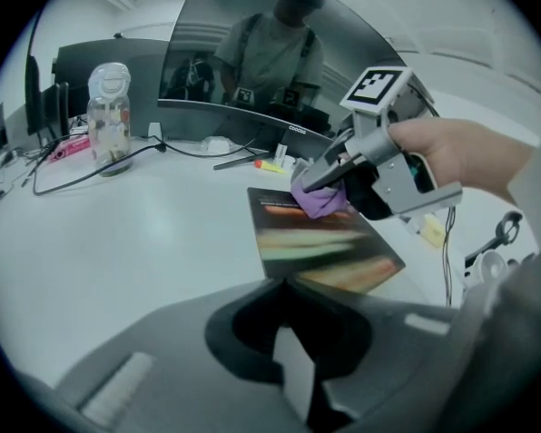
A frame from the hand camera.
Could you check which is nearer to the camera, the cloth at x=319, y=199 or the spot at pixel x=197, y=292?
the spot at pixel x=197, y=292
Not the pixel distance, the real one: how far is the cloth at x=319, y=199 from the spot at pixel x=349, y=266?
10.0 cm
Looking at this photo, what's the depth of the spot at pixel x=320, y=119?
27.8 cm
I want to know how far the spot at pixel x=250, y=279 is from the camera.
11.6 cm
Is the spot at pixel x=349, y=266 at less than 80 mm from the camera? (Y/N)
N
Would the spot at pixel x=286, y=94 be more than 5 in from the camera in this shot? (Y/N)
Y
